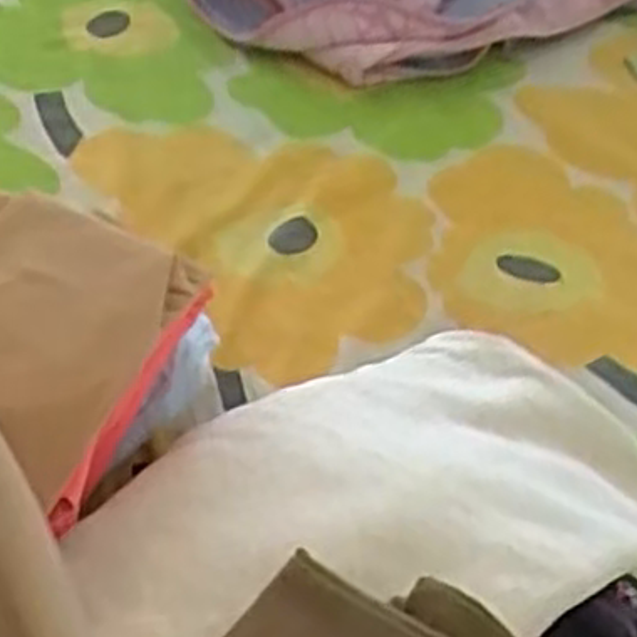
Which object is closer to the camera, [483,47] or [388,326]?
[388,326]

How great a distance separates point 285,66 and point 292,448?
548 mm

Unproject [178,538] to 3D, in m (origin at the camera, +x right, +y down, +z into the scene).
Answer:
(-0.073, 0.116, 0.620)

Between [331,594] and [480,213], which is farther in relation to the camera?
[480,213]

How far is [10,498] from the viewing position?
0.58m

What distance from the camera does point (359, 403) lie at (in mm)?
720

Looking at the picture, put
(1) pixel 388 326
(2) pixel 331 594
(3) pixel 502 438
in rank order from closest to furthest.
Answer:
(2) pixel 331 594 → (3) pixel 502 438 → (1) pixel 388 326

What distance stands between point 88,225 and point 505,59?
0.58 meters

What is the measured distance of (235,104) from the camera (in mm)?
1102

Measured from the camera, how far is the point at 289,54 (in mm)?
1108

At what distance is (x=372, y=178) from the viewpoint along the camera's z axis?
1.02 meters

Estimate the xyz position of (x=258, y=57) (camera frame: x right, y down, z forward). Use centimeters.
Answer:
(-5.6, -24.2, 110.8)

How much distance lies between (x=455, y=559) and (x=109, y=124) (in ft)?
1.94

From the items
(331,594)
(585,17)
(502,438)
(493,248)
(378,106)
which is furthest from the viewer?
(585,17)

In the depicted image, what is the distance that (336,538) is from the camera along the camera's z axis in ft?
1.98

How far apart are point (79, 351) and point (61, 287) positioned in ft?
0.14

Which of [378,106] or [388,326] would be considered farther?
[378,106]

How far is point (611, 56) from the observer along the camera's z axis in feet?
3.92

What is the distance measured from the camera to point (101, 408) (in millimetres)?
638

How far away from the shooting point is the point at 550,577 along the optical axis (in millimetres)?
617

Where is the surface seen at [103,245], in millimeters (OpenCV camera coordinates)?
(-126, -43, 687)

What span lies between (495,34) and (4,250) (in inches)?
24.80

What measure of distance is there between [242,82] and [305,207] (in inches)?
7.35
